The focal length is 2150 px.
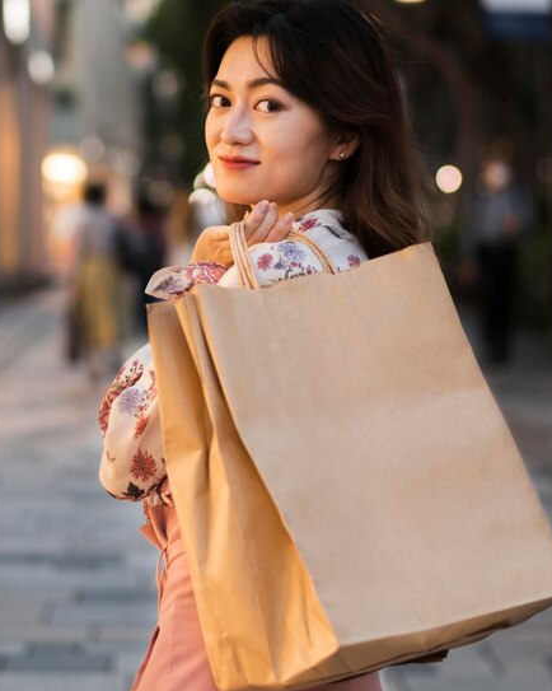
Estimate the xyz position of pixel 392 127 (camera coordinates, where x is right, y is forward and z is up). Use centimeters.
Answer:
(17, 317, 32)

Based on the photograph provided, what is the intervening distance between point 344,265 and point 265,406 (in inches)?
15.5

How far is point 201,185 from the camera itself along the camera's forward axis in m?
4.74

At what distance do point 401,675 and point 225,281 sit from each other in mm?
3982

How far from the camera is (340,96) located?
10.0ft

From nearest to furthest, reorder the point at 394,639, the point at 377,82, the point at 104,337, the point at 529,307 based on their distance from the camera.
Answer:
1. the point at 394,639
2. the point at 377,82
3. the point at 104,337
4. the point at 529,307

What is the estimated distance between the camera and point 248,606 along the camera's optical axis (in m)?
2.60

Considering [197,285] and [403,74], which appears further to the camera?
[403,74]

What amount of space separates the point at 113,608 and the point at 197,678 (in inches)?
191

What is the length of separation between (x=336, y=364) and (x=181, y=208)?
20.4m

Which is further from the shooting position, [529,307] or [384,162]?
[529,307]

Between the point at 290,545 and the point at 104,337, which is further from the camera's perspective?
the point at 104,337

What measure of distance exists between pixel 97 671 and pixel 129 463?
146 inches

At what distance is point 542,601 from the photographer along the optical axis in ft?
8.95

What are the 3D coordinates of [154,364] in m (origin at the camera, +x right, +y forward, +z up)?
(-0.15, 2.72, -0.02)

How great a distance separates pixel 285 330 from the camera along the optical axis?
105 inches

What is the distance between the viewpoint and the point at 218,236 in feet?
9.83

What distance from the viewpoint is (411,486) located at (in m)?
2.68

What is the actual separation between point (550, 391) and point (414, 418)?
1542 centimetres

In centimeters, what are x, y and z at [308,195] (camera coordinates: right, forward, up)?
(5, 318, 22)

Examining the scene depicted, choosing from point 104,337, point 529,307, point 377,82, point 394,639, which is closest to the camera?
point 394,639

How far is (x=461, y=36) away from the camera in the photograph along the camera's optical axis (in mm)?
36645

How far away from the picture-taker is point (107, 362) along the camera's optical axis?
63.3 feet
